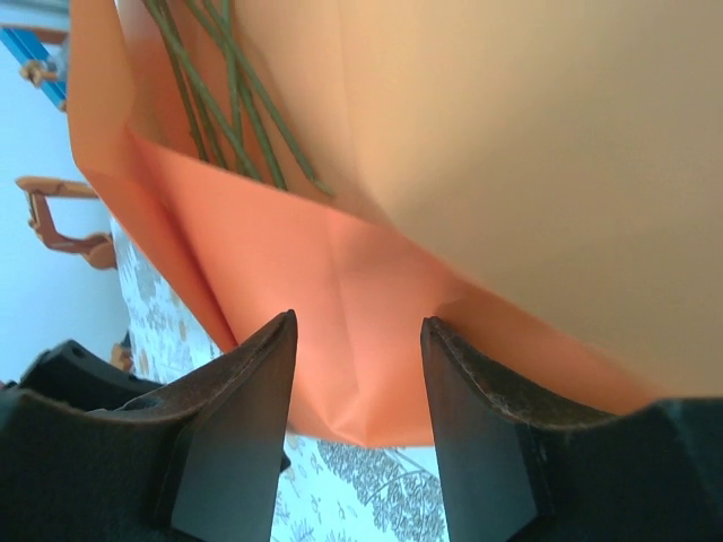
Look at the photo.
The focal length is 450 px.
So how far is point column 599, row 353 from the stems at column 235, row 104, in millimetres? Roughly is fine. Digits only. 204
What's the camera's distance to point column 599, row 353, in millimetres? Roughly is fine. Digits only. 106
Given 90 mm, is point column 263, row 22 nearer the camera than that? no
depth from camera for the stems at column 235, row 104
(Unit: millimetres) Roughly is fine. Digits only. 229
